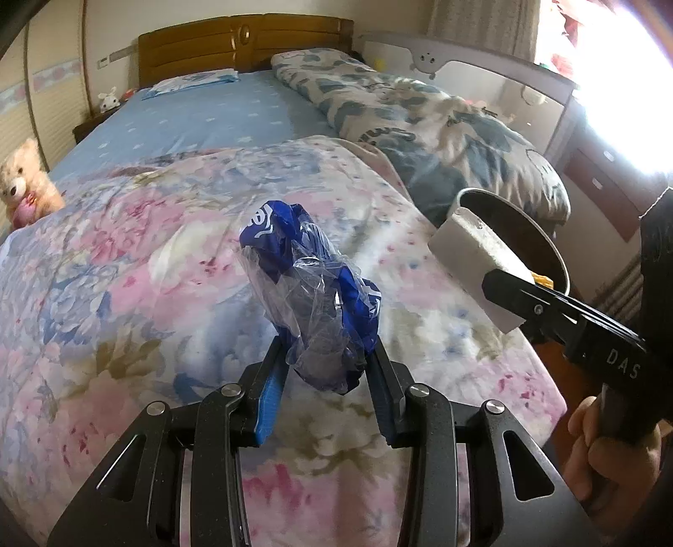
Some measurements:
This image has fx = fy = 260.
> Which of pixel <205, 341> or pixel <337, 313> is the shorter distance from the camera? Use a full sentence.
Checking pixel <205, 341> against pixel <337, 313>, the one with less depth is pixel <337, 313>.
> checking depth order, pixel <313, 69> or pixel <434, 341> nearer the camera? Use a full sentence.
Of pixel <313, 69> and pixel <434, 341>, the shallower in depth is pixel <434, 341>.
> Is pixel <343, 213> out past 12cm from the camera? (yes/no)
yes
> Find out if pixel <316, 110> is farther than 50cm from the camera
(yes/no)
yes
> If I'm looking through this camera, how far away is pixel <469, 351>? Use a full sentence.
Along the camera's viewing axis, pixel <469, 351> is 17.8cm out.
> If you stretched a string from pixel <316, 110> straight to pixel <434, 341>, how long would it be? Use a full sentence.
Pixel <316, 110> and pixel <434, 341> sit about 92.6cm from each other.
